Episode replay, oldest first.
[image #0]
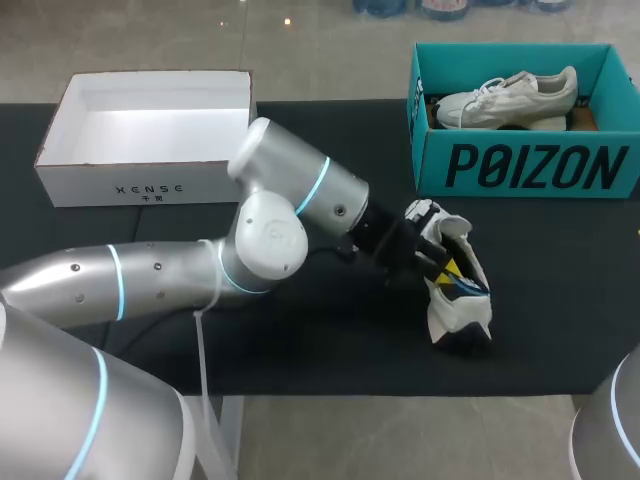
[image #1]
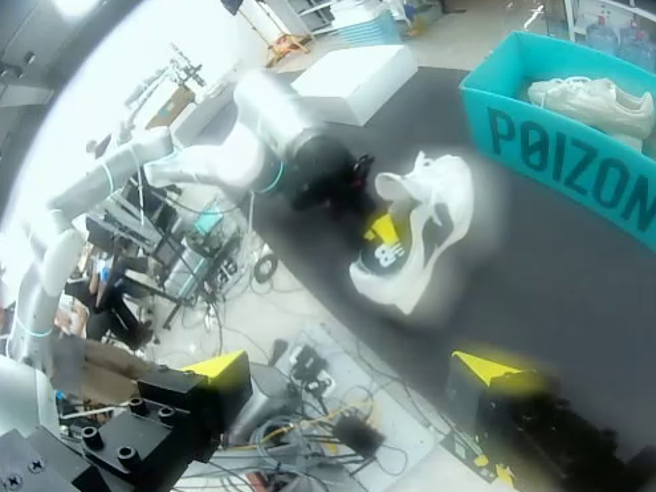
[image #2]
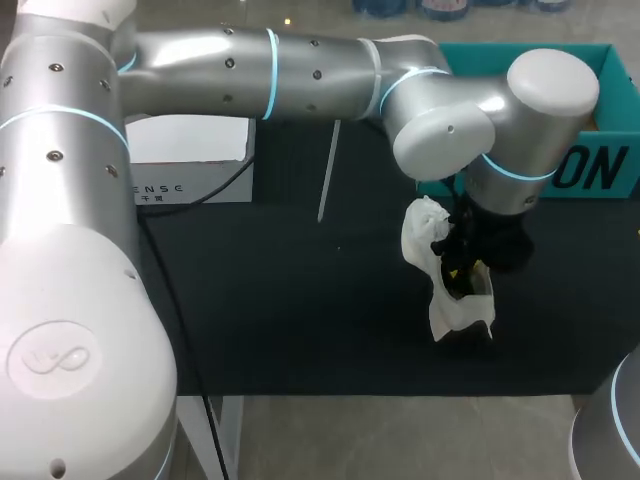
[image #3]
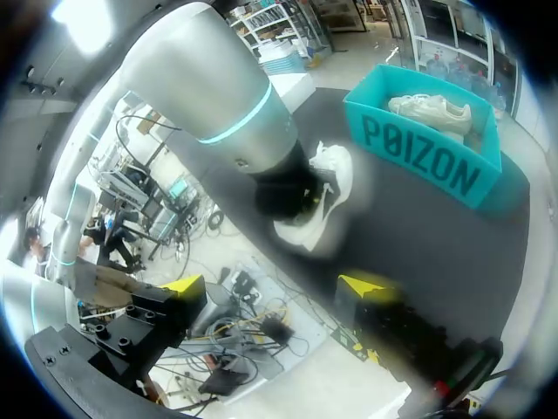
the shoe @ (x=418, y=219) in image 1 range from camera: 35.3 cm
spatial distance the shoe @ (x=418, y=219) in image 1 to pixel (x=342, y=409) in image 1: 94.8 cm
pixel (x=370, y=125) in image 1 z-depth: 67.5 cm
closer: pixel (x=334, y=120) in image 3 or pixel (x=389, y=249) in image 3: pixel (x=389, y=249) in image 3
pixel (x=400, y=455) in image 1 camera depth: 80.7 cm
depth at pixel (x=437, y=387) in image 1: 33.2 cm
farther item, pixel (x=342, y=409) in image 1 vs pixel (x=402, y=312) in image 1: pixel (x=342, y=409) in image 1
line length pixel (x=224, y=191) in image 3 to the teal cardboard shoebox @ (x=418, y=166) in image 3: 62.6 cm
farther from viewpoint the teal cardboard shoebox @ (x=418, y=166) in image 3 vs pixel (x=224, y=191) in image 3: pixel (x=224, y=191) in image 3
